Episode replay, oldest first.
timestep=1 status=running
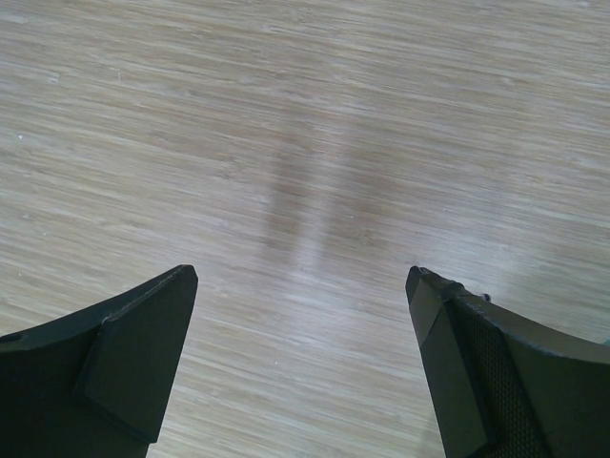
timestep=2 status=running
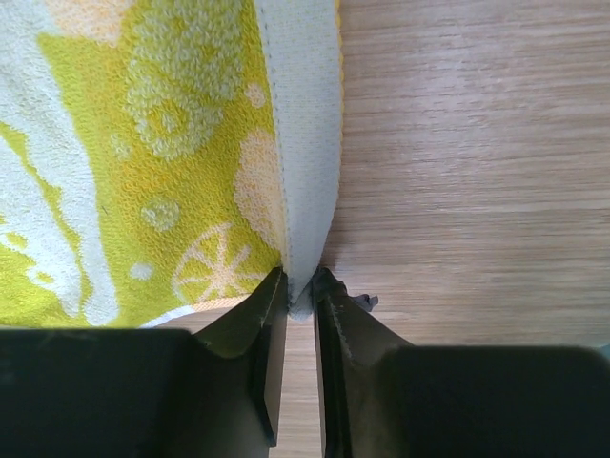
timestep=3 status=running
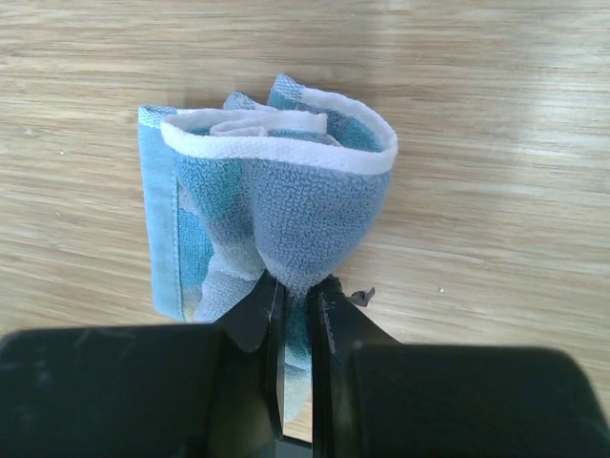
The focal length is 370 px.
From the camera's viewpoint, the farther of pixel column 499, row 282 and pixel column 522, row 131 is pixel column 499, row 282.
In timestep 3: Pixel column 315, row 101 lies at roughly 14.3 cm from the camera.
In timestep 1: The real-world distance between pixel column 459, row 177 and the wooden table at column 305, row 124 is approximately 10.7 cm.
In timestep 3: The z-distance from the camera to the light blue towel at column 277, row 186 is 10.3 cm.
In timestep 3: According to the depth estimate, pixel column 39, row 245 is 24.1 cm from the camera.
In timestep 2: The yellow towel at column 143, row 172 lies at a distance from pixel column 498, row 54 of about 11.1 cm.
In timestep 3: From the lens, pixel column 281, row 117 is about 12.5 cm away.
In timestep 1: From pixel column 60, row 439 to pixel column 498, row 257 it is 24.2 cm.
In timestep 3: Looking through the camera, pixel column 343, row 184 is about 10.2 cm away.
